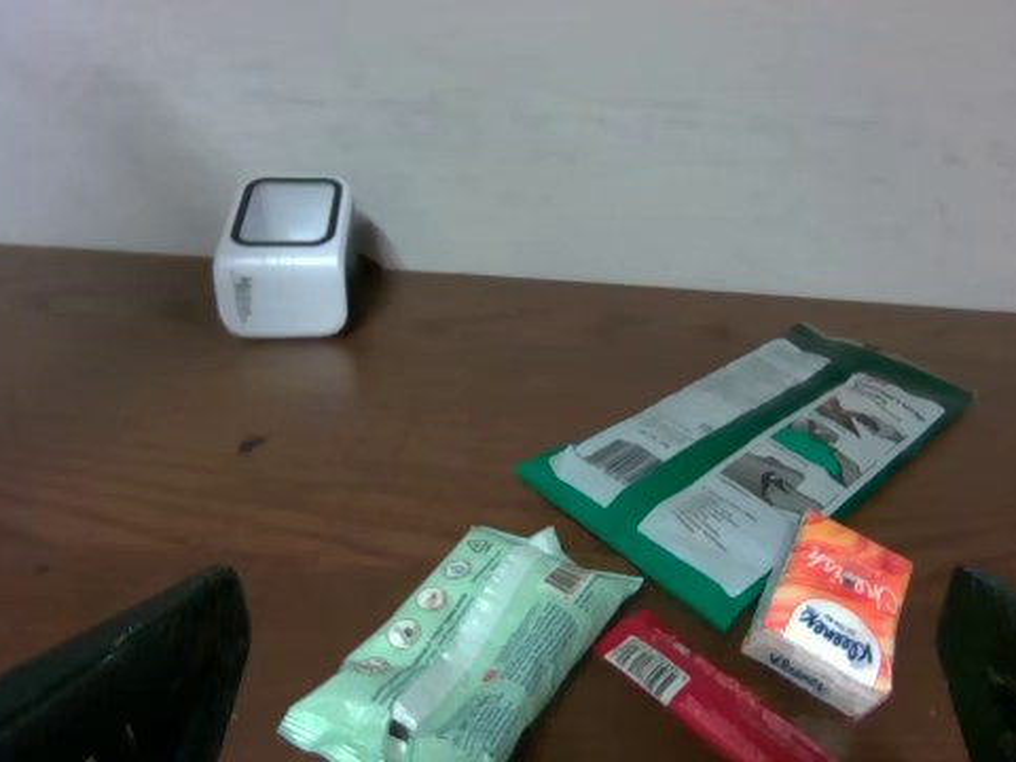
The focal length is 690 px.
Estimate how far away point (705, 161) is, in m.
0.567
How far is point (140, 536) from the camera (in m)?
0.326
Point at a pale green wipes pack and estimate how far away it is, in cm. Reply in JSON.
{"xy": [437, 695], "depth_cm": 24.3}
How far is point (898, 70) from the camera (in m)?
0.527
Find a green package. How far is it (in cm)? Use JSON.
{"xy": [786, 434], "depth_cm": 40.0}
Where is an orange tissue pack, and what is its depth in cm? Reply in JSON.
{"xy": [824, 627], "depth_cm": 26.4}
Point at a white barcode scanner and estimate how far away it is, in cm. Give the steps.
Pixel: (282, 257)
Edge pixels: (214, 257), (354, 257)
Span in pixels = 354 - 214 = 140 px
True span ~ 9.4 cm
Depth = focal length * true span / span in pixels = 690 * 9.4 / 140 = 46.3 cm
